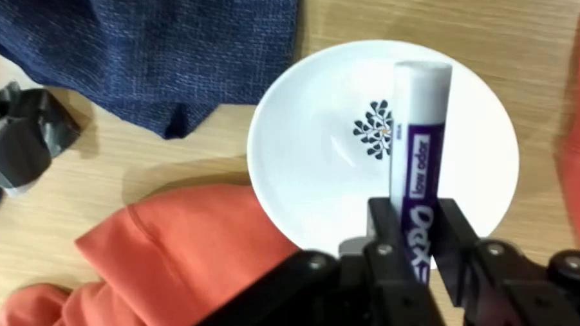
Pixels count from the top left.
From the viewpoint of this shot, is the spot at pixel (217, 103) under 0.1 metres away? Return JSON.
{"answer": false}
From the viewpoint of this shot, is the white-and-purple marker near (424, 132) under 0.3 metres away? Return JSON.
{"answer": true}
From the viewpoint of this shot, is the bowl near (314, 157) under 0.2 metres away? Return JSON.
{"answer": false}
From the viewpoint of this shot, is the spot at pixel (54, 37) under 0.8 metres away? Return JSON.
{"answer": true}
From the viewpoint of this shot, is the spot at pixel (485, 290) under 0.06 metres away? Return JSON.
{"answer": false}
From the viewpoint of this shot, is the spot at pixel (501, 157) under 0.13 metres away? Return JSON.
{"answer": false}
